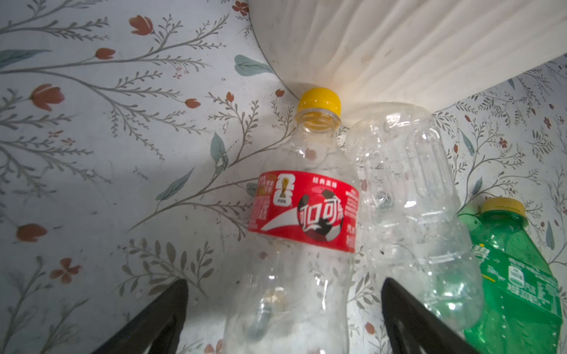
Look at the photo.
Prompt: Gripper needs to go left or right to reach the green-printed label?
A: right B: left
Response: A

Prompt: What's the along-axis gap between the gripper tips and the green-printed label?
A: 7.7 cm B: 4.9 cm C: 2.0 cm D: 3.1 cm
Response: B

